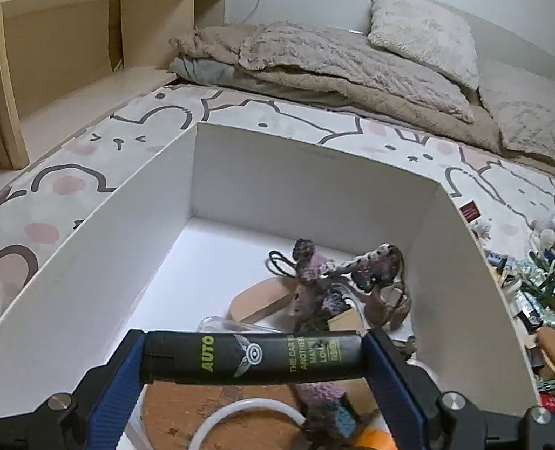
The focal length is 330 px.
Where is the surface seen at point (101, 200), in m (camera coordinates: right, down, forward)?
(-0.218, -0.034, 0.372)

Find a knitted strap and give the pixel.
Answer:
(327, 279)

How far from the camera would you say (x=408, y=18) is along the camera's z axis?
84.0cm

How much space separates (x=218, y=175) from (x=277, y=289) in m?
0.137

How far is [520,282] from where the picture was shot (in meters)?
0.309

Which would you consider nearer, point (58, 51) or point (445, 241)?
point (445, 241)

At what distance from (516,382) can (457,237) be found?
14.7cm

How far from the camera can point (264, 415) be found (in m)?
0.176

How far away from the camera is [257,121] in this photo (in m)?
0.666

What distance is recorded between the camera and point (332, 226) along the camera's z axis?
359mm

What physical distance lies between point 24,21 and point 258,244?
715 millimetres

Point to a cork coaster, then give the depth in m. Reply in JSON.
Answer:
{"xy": [227, 433], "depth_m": 0.163}

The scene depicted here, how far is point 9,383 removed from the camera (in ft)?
0.332

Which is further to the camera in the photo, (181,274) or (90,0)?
(90,0)

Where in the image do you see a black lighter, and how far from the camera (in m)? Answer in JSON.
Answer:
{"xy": [251, 357], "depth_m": 0.102}

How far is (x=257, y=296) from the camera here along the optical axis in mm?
275

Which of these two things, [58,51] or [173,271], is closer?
[173,271]

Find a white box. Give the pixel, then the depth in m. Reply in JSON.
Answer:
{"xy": [84, 255], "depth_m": 0.164}

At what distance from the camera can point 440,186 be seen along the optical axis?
0.311 m

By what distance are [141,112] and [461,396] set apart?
68.3cm

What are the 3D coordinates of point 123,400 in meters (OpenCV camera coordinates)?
(-0.045, 0.052, 0.081)
